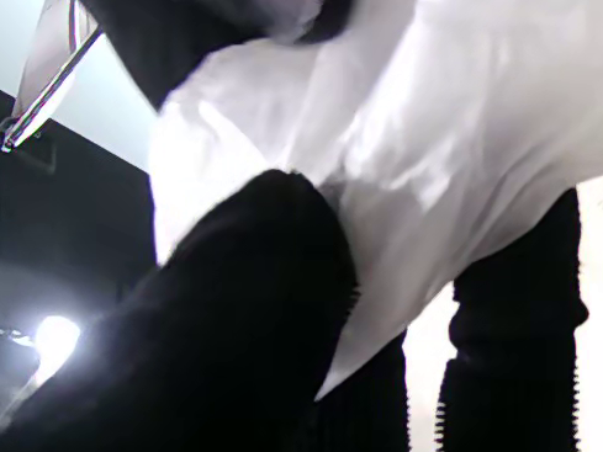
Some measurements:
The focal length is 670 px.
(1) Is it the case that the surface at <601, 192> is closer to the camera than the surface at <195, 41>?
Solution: no
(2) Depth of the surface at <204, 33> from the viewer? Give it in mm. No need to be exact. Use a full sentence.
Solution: In camera coordinates, the surface at <204, 33> has a depth of 169 mm.
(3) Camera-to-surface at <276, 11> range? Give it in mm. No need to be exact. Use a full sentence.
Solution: The depth of the surface at <276, 11> is 126 mm.
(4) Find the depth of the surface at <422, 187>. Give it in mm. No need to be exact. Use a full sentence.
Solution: Seen from the camera, the surface at <422, 187> lies at a depth of 101 mm.
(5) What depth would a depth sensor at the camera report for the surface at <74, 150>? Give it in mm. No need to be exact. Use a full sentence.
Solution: The camera sees the surface at <74, 150> at a depth of 3939 mm.
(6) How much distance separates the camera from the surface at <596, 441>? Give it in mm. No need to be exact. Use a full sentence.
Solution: The estimated depth of the surface at <596, 441> from the camera is 657 mm.
